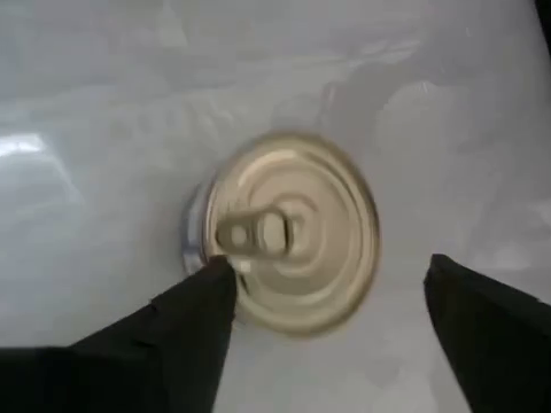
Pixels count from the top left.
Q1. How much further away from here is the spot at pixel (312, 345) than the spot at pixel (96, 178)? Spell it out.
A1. Four centimetres.

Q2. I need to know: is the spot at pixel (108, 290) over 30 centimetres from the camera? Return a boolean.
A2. False

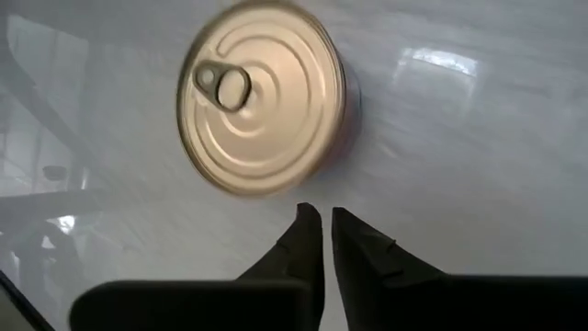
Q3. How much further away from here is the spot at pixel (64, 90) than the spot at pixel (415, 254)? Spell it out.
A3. Thirteen centimetres.

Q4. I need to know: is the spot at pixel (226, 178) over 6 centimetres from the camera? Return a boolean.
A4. True

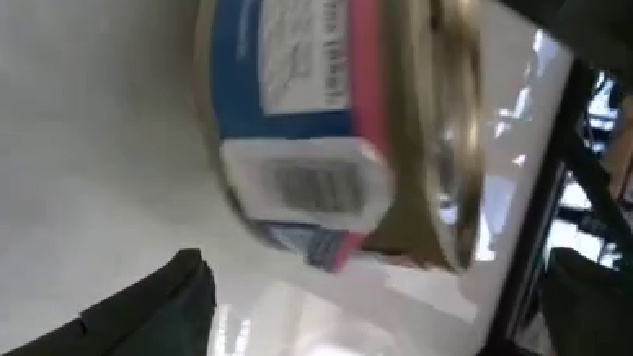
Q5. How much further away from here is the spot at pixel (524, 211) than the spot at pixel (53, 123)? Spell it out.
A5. Thirty-nine centimetres.

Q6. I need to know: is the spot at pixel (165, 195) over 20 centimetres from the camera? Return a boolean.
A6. False

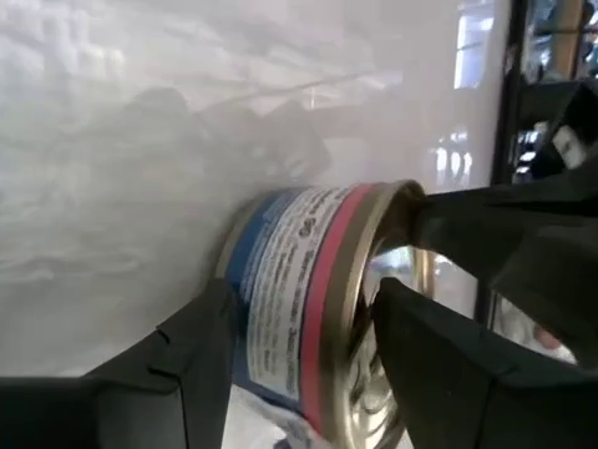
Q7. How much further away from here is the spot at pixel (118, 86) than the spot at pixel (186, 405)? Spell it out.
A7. Three centimetres.

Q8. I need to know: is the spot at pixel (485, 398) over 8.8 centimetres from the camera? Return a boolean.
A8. False

